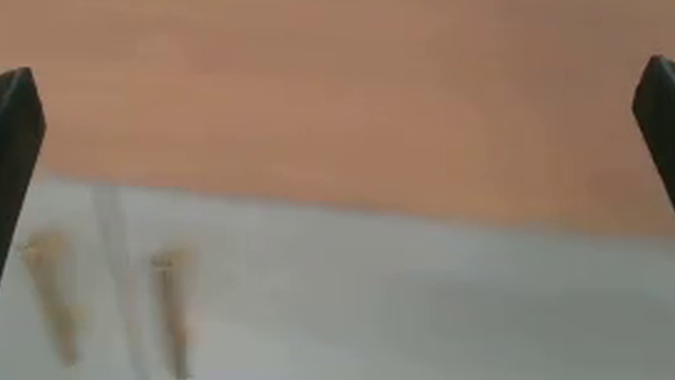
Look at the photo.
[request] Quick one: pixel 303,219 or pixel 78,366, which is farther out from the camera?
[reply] Pixel 78,366.
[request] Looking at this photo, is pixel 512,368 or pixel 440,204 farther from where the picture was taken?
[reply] Pixel 512,368.
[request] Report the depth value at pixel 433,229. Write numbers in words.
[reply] Forty-five centimetres.
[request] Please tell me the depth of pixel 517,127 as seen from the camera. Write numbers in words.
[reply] Forty-seven centimetres.
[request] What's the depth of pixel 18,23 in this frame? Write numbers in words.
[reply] Forty-nine centimetres.
